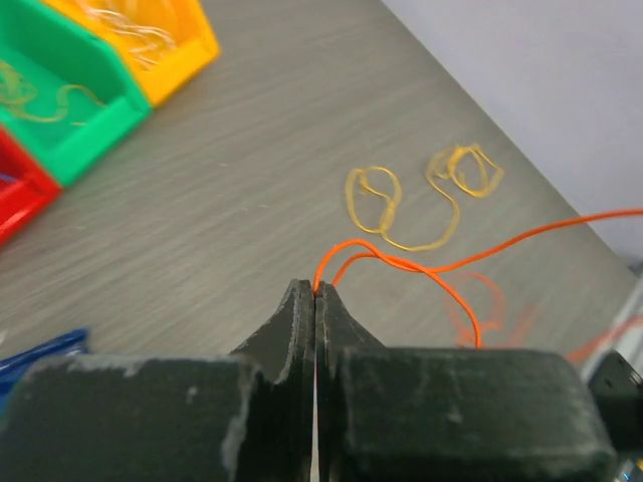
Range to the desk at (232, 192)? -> Approximately 41.8 cm.
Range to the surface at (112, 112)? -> Approximately 36.3 cm.
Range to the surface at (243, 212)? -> Approximately 41.2 cm.
